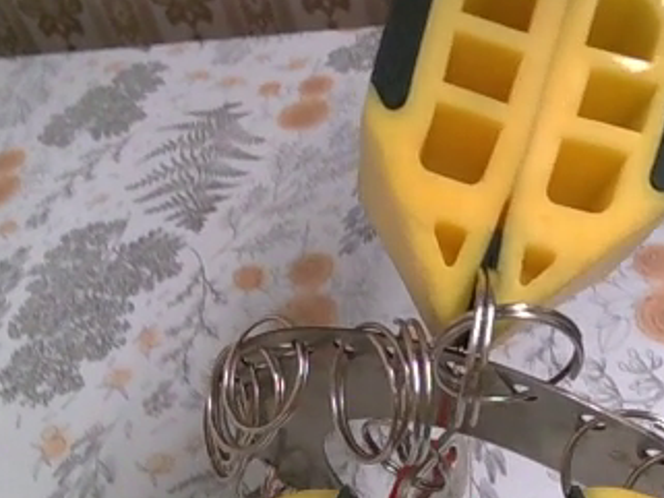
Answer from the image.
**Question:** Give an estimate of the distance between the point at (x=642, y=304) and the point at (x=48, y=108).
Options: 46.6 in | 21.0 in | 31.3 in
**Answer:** 21.0 in

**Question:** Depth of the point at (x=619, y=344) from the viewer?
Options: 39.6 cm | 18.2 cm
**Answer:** 39.6 cm

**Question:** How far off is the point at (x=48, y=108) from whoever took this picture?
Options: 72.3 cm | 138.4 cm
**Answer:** 72.3 cm

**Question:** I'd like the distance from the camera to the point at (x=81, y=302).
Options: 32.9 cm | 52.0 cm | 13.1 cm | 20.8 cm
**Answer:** 52.0 cm

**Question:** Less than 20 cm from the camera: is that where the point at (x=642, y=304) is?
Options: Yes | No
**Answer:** No

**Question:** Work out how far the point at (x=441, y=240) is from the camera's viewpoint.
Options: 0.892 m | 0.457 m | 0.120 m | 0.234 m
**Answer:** 0.120 m

